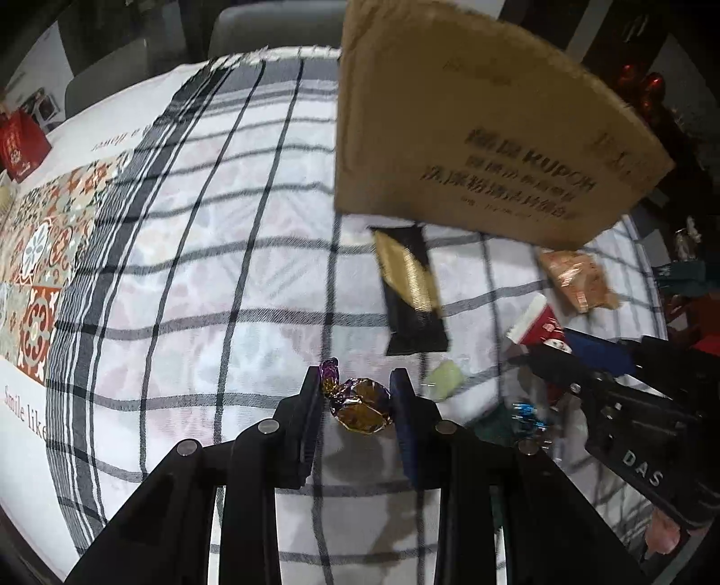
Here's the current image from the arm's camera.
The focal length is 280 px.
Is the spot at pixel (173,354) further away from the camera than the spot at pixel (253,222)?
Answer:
no
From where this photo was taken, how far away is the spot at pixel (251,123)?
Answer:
Looks like 0.232 metres.
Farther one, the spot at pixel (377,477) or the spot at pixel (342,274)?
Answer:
Farther: the spot at pixel (342,274)
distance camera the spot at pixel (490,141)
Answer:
Roughly 0.117 metres.
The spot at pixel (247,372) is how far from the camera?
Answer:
That's 0.153 metres.
